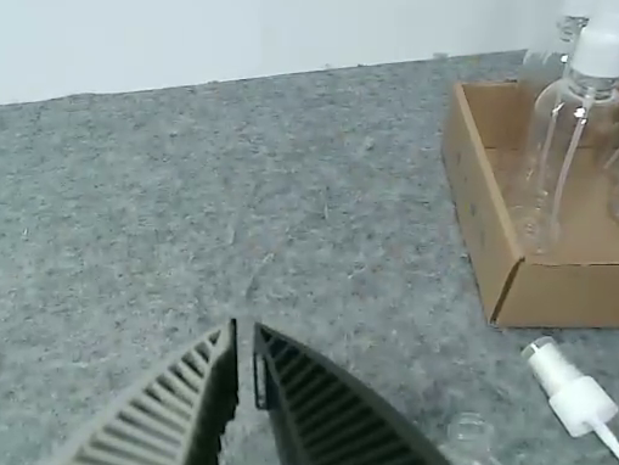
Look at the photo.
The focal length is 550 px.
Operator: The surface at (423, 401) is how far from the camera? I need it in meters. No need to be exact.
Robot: around 0.29 meters
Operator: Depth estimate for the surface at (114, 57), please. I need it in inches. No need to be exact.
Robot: around 20 inches
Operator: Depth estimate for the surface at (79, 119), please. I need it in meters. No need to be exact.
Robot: around 0.46 meters
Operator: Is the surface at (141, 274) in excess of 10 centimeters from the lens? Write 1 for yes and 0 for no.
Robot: 1
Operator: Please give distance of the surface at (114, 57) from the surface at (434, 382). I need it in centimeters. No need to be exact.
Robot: around 41 centimeters
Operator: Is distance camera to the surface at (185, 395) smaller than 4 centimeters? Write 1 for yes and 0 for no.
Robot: 0
